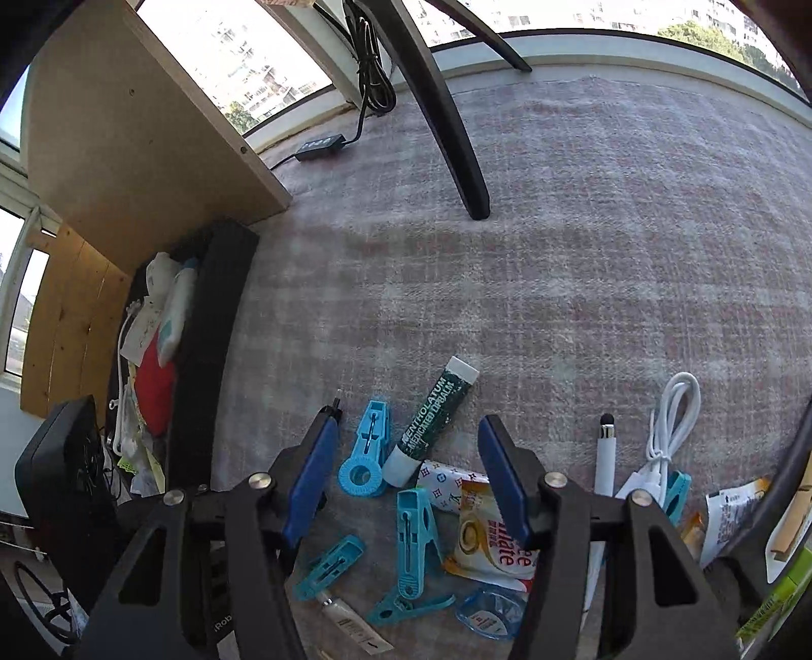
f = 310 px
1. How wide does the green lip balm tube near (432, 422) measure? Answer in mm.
roughly 15 mm
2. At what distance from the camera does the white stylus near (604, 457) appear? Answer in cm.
roughly 11.0 cm
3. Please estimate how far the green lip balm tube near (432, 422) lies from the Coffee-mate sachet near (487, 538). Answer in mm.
roughly 63 mm
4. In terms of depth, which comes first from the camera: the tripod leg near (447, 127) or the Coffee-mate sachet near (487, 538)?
the Coffee-mate sachet
